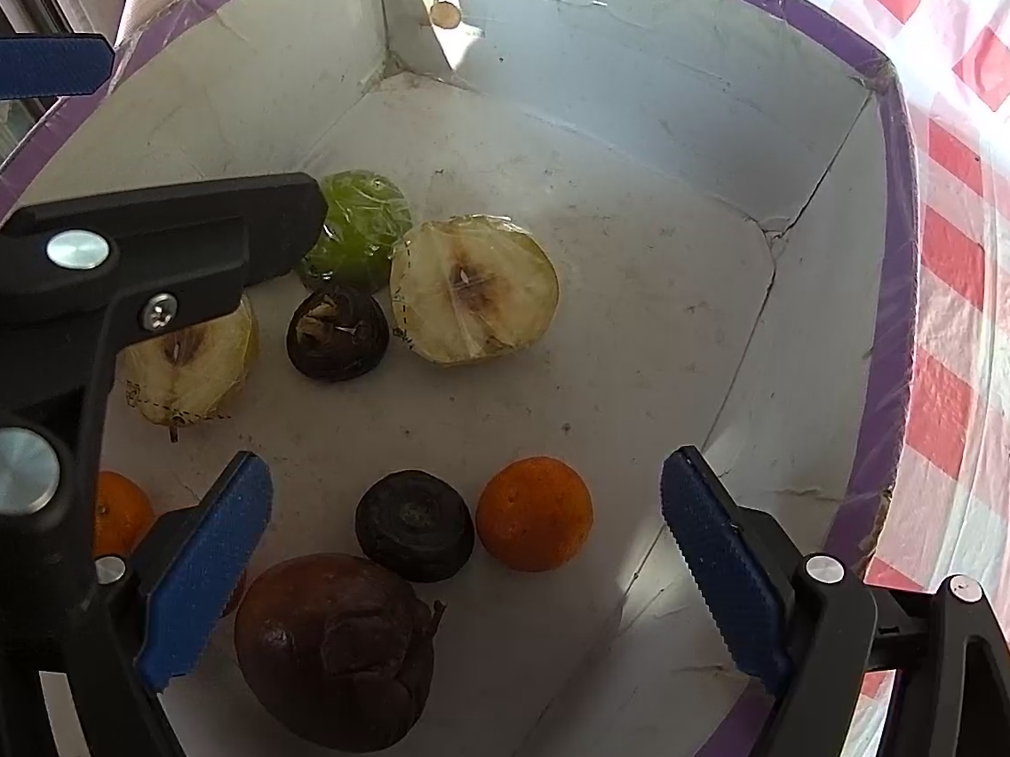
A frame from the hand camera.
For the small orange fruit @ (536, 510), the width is 4cm.
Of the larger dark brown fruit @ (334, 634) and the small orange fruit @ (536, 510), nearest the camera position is the larger dark brown fruit.
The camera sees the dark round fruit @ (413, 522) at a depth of 17cm.
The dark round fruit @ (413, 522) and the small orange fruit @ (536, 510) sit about 4cm from each other.
